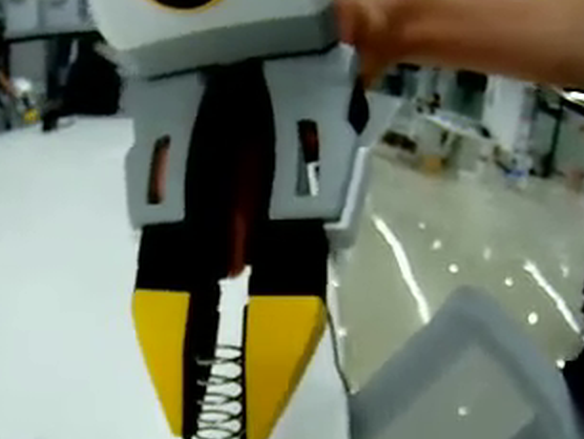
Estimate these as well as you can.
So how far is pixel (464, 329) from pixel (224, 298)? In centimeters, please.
Around 28.9 centimetres
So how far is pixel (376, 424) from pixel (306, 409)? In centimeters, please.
Around 6.8 centimetres
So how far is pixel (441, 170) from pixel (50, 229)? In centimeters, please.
Around 571.5 centimetres
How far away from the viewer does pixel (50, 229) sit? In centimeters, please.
Around 56.8 centimetres
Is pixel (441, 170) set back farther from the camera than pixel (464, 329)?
Yes
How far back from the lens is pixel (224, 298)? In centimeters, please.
Around 48.2 centimetres
